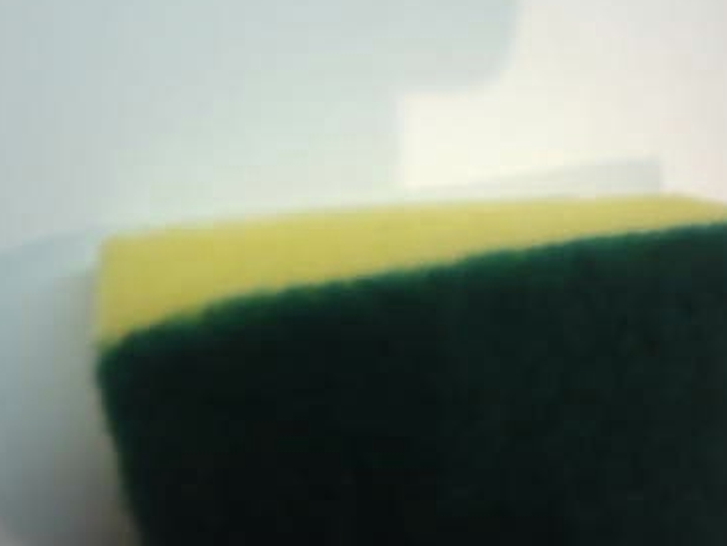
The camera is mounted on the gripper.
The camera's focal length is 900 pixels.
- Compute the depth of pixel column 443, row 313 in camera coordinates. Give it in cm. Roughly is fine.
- about 9 cm
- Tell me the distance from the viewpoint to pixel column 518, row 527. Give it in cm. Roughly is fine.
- about 9 cm
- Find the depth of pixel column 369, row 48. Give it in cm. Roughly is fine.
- about 11 cm
